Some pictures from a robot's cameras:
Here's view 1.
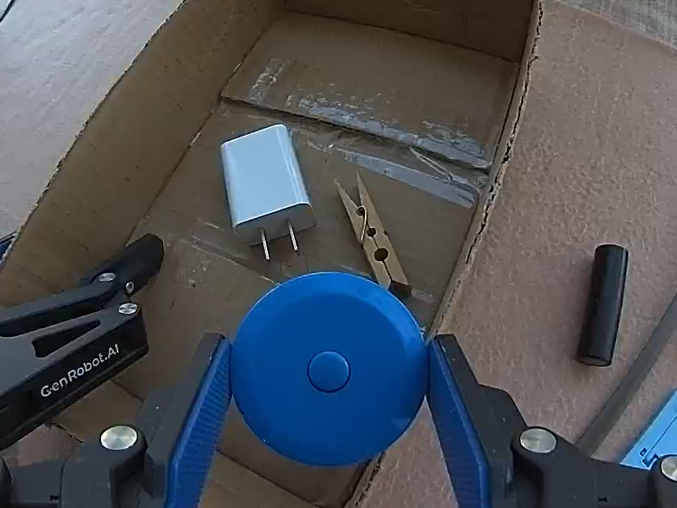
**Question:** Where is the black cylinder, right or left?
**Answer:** right

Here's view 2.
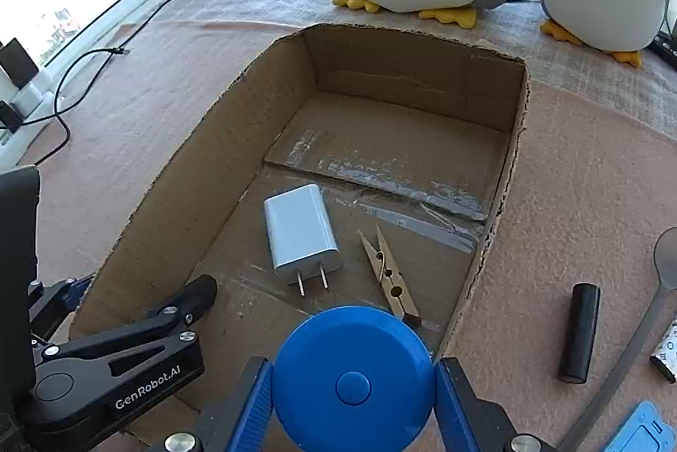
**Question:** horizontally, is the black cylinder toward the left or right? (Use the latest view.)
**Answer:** right

